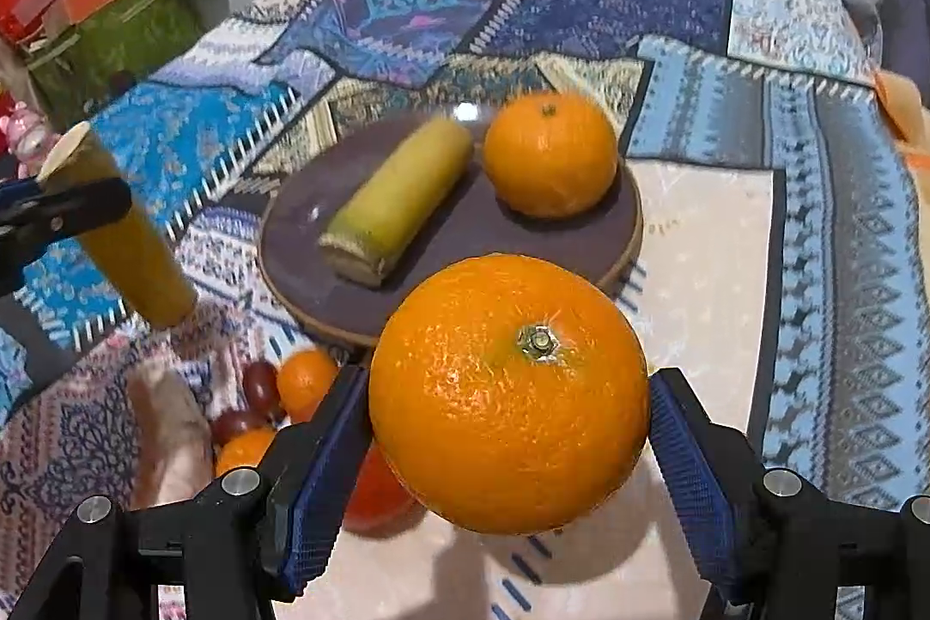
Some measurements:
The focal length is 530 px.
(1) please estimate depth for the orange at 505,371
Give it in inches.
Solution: 3.9 inches
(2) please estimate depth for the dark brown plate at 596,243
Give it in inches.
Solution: 9.6 inches
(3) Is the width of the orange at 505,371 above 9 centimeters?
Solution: no
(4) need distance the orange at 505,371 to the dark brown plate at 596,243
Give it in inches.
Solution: 6.0 inches
